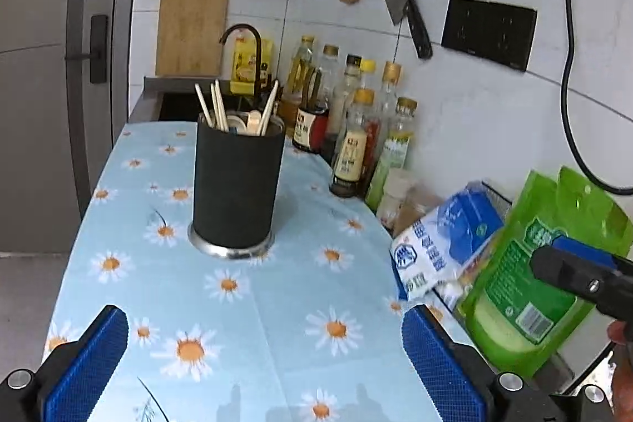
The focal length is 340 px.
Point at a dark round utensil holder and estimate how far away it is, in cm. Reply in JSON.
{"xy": [236, 167], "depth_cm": 38.0}
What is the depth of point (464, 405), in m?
0.067
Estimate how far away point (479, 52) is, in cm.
38.2
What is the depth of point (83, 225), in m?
0.447
